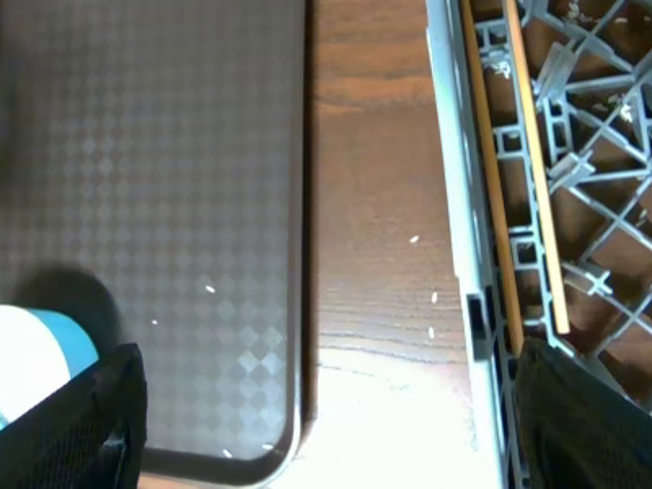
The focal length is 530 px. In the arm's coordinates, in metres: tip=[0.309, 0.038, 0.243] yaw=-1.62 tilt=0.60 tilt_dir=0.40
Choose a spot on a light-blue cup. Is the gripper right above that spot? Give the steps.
Light-blue cup: pixel (20, 349)
Spot straight below the gripper: (448, 288)
Gap right in the picture ≈ -0.332 m
Gap up in the picture ≈ -0.057 m
Picture right, in the arm's axes = (cos(yaw), sin(yaw)) = (cos(-1.62), sin(-1.62)) = (-0.049, -0.999)
Picture up, in the arm's axes = (-sin(yaw), cos(yaw)) = (0.999, -0.049)
Move = gap right · picture right + gap up · picture up = -0.332 · (-0.049, -0.999) + (-0.057) · (0.999, -0.049) = (-0.041, 0.334) m
Goal = tip + move = (0.309, 0.038) + (-0.041, 0.334) = (0.268, 0.372) m
Distance to move = √((-0.041)² + 0.334²) = 0.337 m
Lined up (within 0.02 m)? 0.337 ≥ 0.02, so no
